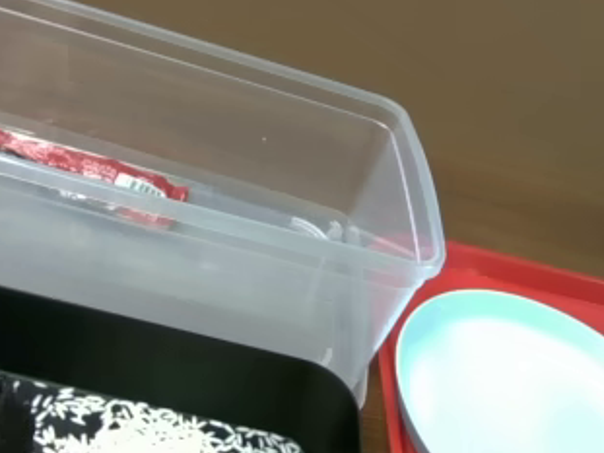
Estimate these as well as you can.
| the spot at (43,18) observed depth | 15.0in. |
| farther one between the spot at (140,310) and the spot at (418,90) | The spot at (418,90). |
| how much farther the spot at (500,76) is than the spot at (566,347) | 7.9in. |
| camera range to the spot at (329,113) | 16.0in. |
